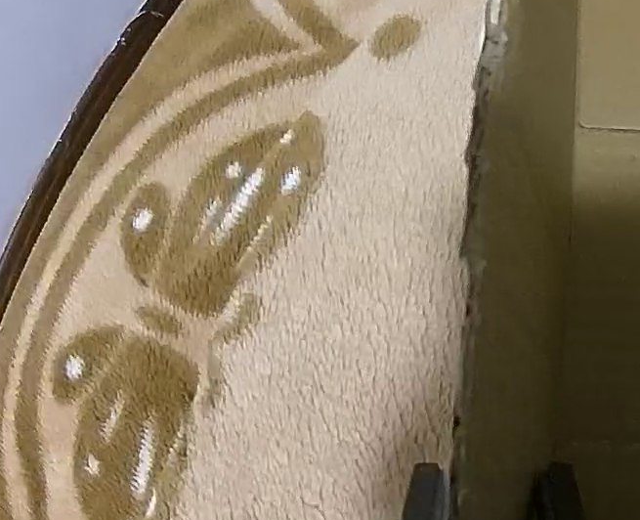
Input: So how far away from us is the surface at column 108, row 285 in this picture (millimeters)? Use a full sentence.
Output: The estimated depth of the surface at column 108, row 285 from the camera is 280 mm.
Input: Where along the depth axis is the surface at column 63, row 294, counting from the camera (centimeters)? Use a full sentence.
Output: The estimated depth of the surface at column 63, row 294 from the camera is 29.9 cm.
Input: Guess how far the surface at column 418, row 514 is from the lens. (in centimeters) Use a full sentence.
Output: From the lens, the surface at column 418, row 514 is about 9.4 cm away.
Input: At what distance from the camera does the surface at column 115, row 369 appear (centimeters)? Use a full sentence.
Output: Looking through the camera, the surface at column 115, row 369 is about 25.8 cm away.
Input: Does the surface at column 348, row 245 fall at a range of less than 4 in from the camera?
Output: No
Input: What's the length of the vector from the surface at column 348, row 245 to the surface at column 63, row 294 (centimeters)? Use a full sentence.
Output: Going straight from the surface at column 348, row 245 to the surface at column 63, row 294 covers 17.0 cm.
